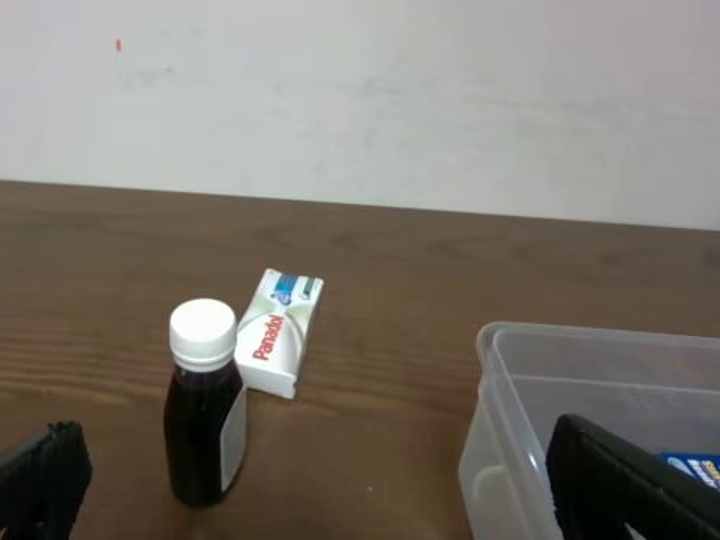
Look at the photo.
Splitting the photo down the middle, which half would be wrong to throw away if the bottle seen at x=204, y=411 is needed, left or right? Answer: left
Which vertical line of a 3x3 composition grid lies farther from the container seen at x=681, y=392: left or right? Answer: left
Gripper yanks the bottle seen at x=204, y=411 sideways, camera view: which way does it go, right or left? Answer: right
